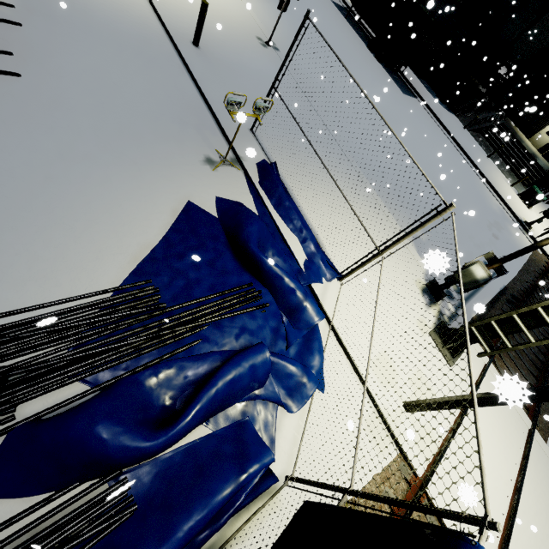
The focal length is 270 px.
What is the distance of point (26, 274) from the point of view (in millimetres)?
4078

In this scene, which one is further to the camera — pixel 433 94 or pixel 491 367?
pixel 433 94

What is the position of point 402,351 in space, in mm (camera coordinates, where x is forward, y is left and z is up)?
(7078, -3307, -1980)

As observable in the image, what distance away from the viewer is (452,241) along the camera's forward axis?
1241 cm

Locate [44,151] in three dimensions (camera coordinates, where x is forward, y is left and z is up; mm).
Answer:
(5062, 4248, 2270)

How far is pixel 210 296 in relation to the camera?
518 centimetres

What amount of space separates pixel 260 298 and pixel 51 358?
11.2 feet

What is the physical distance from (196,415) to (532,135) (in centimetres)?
4349

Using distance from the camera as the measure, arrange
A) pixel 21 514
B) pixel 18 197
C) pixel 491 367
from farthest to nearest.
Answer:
pixel 491 367
pixel 18 197
pixel 21 514

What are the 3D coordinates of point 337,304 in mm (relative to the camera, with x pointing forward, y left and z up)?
(6719, -1543, -724)

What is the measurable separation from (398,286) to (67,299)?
26.3ft

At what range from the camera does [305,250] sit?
7004 millimetres

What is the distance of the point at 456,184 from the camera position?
1659 centimetres

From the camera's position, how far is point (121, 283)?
4.64 meters

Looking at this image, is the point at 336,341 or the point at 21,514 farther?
the point at 336,341

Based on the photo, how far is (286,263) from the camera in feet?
21.4

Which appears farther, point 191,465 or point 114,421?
point 191,465

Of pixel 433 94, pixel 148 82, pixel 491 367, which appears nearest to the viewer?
pixel 148 82

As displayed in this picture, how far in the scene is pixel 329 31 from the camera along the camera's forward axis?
18.4 metres

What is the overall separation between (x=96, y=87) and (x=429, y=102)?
24.5m

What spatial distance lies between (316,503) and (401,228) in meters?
9.72

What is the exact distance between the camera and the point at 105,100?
248 inches

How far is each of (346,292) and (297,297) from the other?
6.11 feet
